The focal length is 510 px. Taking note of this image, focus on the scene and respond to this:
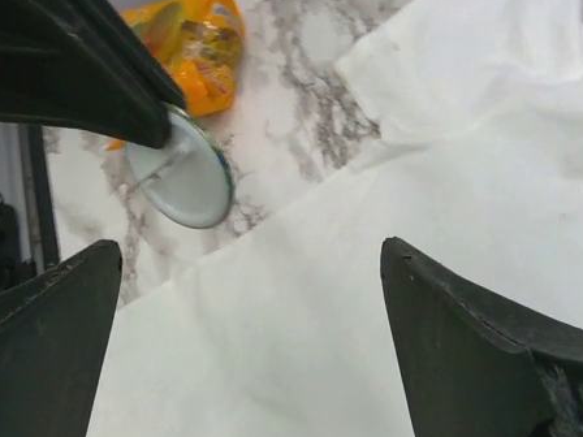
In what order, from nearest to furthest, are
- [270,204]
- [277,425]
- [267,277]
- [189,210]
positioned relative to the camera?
[189,210]
[277,425]
[267,277]
[270,204]

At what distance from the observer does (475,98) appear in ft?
1.38

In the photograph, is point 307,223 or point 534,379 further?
point 307,223

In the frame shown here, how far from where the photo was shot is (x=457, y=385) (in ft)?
0.30

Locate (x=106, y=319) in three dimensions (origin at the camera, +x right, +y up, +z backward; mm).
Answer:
(-50, -27, -137)

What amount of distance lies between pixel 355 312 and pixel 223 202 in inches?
10.14

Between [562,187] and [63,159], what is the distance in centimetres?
52.2

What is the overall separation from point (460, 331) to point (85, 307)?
84 mm

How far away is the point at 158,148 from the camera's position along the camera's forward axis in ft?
0.48

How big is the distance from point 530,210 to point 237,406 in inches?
10.13

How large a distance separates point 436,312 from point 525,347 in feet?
0.10

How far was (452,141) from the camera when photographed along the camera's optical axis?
0.41 metres

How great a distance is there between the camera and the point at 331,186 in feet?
1.44

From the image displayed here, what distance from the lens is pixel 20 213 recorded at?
0.57m

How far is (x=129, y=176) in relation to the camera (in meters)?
0.54

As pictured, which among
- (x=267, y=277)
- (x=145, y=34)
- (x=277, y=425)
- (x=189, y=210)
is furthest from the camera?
(x=145, y=34)

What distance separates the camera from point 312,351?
0.39m

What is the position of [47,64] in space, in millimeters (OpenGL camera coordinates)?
(-69, 44, -139)

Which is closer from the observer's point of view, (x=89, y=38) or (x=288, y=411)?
(x=89, y=38)

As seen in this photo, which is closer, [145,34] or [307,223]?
[307,223]

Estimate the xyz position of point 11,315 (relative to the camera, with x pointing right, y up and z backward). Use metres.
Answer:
(-0.051, -0.017, -0.091)

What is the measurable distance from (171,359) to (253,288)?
9.0 cm

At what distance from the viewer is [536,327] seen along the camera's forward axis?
8.4 cm
